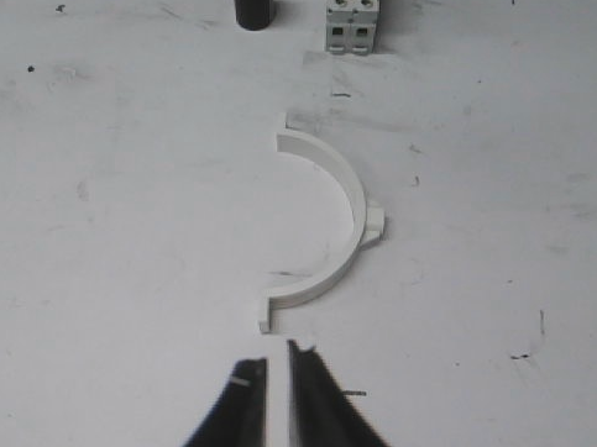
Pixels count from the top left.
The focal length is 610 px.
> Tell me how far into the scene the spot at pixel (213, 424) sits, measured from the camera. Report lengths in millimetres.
Estimated at 87 millimetres.
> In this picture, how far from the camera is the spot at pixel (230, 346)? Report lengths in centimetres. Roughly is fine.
The spot at pixel (230, 346) sits about 36 centimetres away.
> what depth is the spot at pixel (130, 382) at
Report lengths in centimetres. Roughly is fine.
Looks like 35 centimetres.
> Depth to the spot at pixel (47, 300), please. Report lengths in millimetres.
Roughly 369 millimetres from the viewpoint.
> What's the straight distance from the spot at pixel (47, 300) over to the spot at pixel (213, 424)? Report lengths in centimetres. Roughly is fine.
Estimated: 32 centimetres.
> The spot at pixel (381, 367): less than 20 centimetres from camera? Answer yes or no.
No
